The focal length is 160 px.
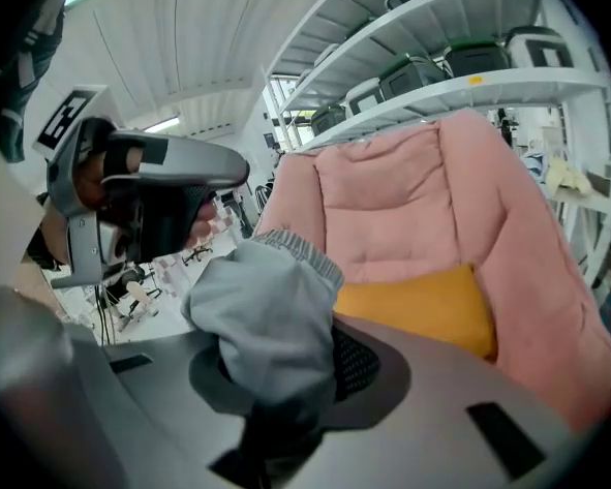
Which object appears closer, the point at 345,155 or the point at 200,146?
the point at 200,146

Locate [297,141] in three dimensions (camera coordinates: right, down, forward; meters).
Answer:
(-0.292, -3.689, 4.945)

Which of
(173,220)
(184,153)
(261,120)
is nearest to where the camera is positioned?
(184,153)

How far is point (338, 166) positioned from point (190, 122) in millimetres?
4467

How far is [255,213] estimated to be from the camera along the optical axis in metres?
4.282

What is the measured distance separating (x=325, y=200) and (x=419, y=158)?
281 millimetres

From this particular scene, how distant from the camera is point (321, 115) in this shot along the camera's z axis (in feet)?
3.213

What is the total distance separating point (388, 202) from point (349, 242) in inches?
5.87

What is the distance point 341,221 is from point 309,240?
0.106 m

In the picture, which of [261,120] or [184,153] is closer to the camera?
[184,153]

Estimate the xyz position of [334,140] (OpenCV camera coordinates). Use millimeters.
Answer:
(221, -792, 1041)

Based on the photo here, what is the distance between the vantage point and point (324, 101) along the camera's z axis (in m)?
1.194

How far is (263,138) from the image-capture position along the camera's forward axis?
166.99 inches

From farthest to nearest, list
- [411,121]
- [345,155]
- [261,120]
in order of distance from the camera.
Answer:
[261,120]
[411,121]
[345,155]

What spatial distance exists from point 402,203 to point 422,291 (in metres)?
0.236

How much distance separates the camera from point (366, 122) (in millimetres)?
733

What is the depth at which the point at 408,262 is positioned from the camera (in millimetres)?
343

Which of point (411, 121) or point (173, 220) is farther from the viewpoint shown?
point (411, 121)

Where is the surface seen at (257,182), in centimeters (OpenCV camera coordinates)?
(-141.7, -184.4, 434.7)

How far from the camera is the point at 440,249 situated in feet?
0.938

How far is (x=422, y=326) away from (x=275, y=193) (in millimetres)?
452

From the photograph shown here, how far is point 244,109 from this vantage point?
9.079 ft

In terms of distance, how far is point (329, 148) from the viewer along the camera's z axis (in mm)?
435
